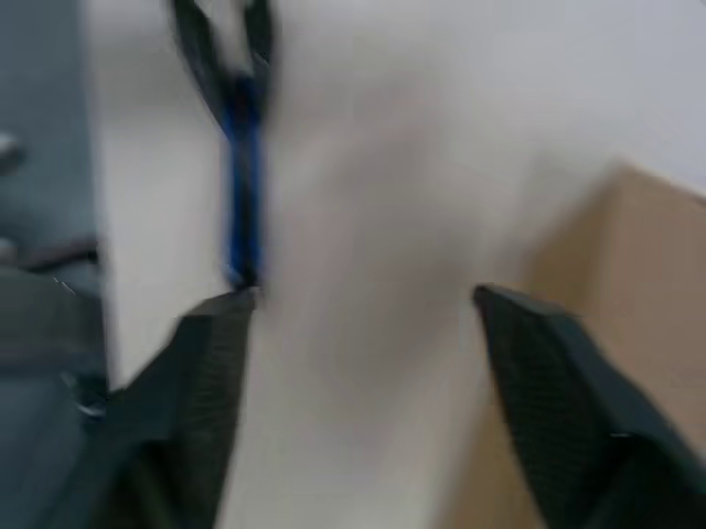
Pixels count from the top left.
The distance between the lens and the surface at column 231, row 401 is 77 mm.
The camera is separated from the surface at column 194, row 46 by 185 mm.
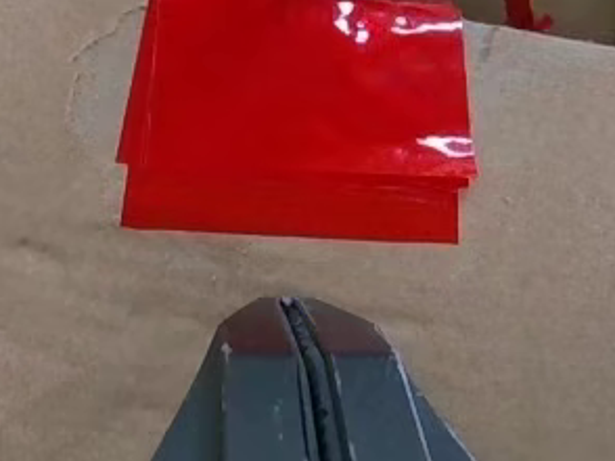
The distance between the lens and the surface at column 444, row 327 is 105 mm.
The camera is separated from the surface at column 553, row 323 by 107 mm.
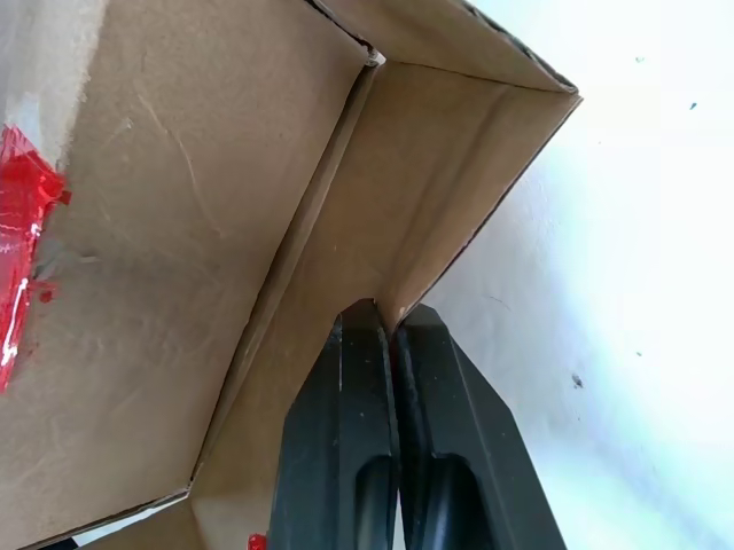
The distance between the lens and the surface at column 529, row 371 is 103 mm.
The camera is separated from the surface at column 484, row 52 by 73 mm.
